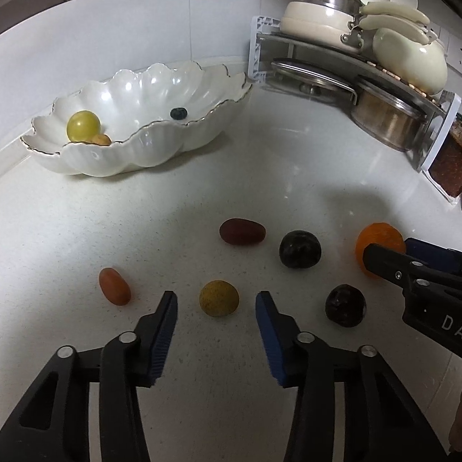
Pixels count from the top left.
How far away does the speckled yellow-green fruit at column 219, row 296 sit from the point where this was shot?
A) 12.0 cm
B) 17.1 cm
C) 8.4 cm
A) 12.0 cm
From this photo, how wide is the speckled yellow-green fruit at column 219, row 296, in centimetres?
2.3 cm
